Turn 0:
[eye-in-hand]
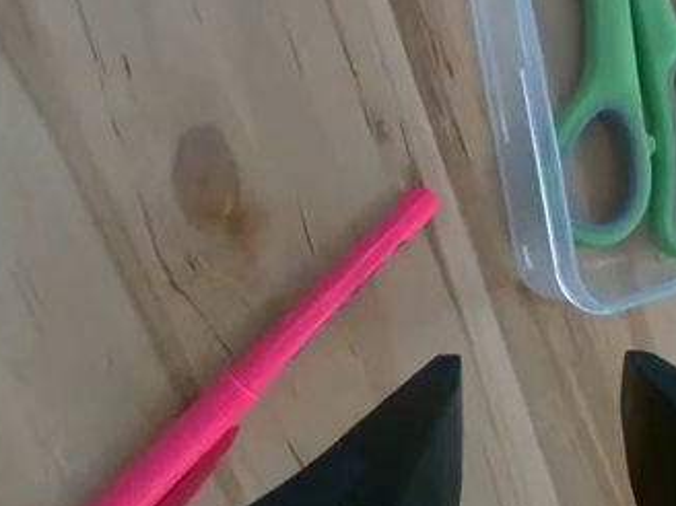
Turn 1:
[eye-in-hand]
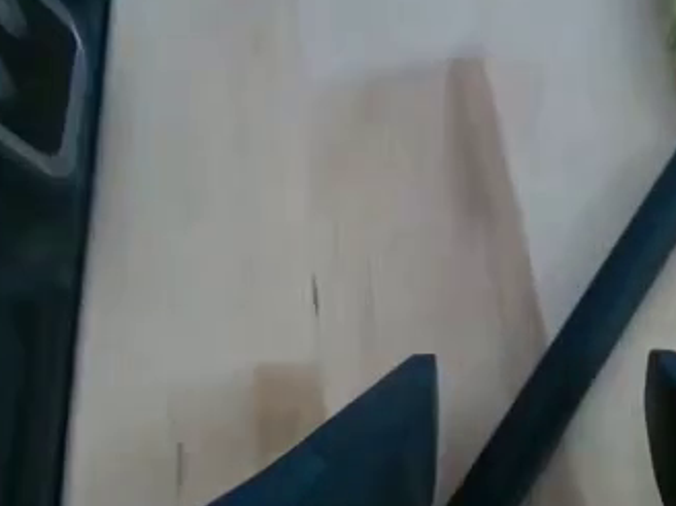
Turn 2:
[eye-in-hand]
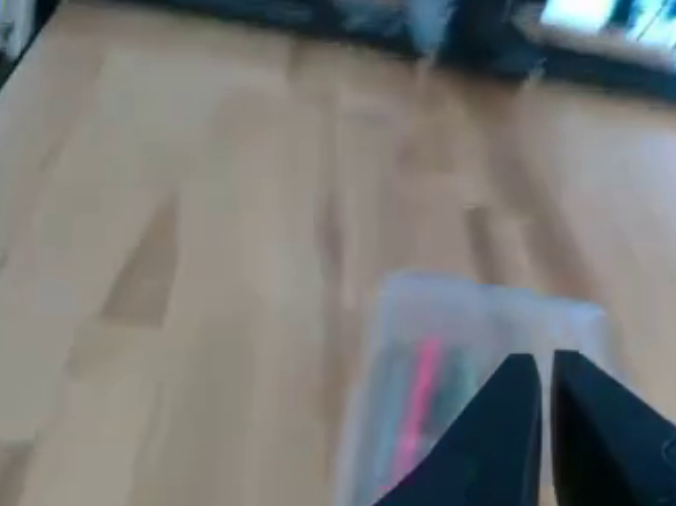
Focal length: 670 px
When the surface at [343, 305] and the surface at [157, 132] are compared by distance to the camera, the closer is the surface at [343, 305].
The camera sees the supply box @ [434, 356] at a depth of 37.5 cm.
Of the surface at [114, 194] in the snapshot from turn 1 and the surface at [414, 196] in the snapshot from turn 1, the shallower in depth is the surface at [414, 196] in the snapshot from turn 1.
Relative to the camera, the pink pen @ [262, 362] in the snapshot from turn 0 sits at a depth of 19.0 cm.
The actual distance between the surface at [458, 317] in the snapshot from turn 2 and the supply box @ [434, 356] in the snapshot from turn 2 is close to 3.6 cm.
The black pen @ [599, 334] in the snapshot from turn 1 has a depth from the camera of 11.9 cm.
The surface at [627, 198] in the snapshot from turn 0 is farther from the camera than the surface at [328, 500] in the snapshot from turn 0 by 14.5 cm.
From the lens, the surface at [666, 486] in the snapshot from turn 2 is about 5.8 cm away.
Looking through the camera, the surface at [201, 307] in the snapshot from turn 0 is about 19.2 cm away.
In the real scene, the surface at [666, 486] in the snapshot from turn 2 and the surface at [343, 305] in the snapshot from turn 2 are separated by 33.7 cm, point to point.
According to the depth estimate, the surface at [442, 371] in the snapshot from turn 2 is 36.8 cm from the camera.
